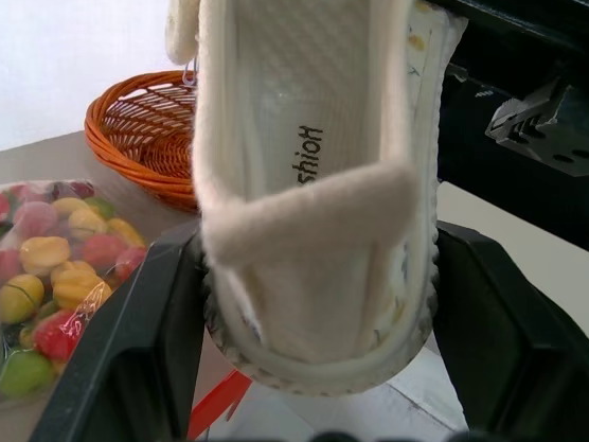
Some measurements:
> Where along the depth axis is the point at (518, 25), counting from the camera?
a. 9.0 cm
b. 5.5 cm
a. 9.0 cm
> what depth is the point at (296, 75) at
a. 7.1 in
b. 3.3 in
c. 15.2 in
b. 3.3 in
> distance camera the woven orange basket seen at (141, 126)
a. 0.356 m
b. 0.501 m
b. 0.501 m
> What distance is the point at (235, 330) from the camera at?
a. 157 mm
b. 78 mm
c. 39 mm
b. 78 mm
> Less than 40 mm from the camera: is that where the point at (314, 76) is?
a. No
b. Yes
a. No
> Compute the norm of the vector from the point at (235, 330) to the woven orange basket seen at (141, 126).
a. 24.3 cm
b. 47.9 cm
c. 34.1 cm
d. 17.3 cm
b. 47.9 cm
